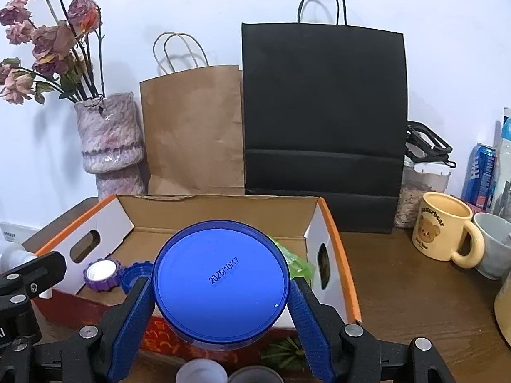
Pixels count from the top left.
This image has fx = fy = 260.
If we want the round blue lid at (221, 277) and the bear mug at (432, 230) less likely to touch, which way should the round blue lid at (221, 277) be nudged sideways in the picture, right or left?
A. right B. left
-> B. left
Would the lens need a longer focus distance for the bear mug at (432, 230) than for the round blue lid at (221, 277)?
A. no B. yes
-> B. yes
If this photo were printed on thin paper and viewed from the back against a light, which side would the bear mug at (432, 230) be on, left or right?
A. right B. left
-> B. left
In a nearest-first ordering of the bear mug at (432, 230) and the round blue lid at (221, 277) by distance from the camera, would placing the round blue lid at (221, 277) first be wrong or correct?
A. wrong B. correct
-> B. correct
